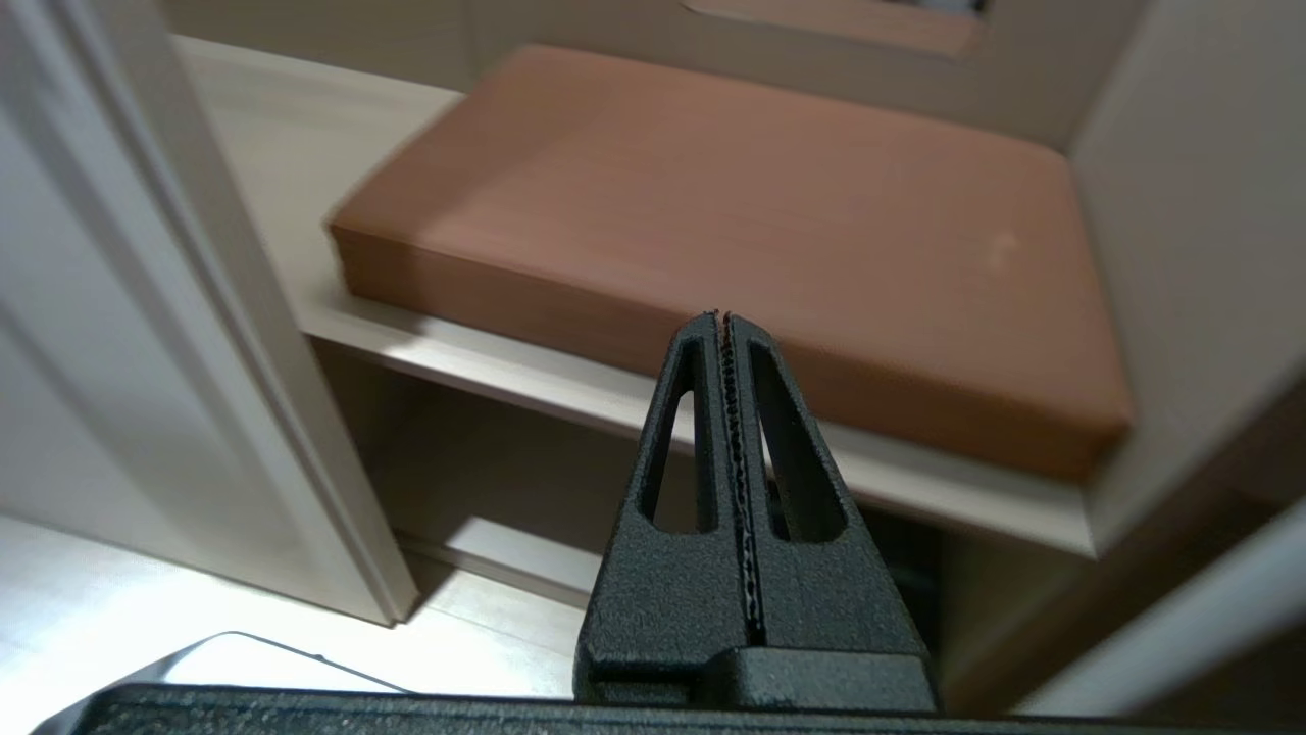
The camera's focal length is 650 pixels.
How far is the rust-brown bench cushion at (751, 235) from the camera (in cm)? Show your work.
True span ≈ 64.3 cm
Edge pixels: (404, 147), (1111, 328)
Span in the image = √((1111 − 404)² + (328 − 147)²) = 730 px
Depth = focal length × true span ÷ span in the image = 650 × 64.3 ÷ 730 = 57.3 cm
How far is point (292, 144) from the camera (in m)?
0.768
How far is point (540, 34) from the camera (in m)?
0.817
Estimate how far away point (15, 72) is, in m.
0.343
